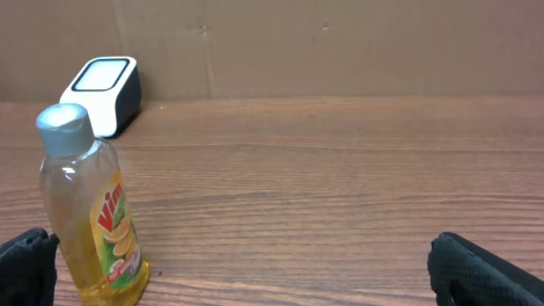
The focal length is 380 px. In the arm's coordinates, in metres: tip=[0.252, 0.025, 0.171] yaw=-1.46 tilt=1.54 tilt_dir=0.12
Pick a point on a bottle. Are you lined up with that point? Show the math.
Bottle: at (83, 194)
Going straight down, the gripper lands: below the image
Offset right in the image ≈ -0.118 m
Offset up in the image ≈ 0.126 m
Image right, in the arm's axes = (cos(yaw), sin(yaw)) = (cos(-1.46), sin(-1.46)) = (0.111, -0.994)
Image up, in the arm's axes = (-sin(yaw), cos(yaw)) = (0.994, 0.111)
Move = offset right × image right + offset up × image up = -0.118 × (0.111, -0.994) + 0.126 × (0.994, 0.111) = (0.112, 0.131) m
Target = tip + move = (0.252, 0.025) + (0.112, 0.131) = (0.364, 0.156) m
Length of the move = √(0.112² + 0.131²) = 0.172 m
Lined up (within 0.02 m)? 0.172 ≥ 0.02, so no
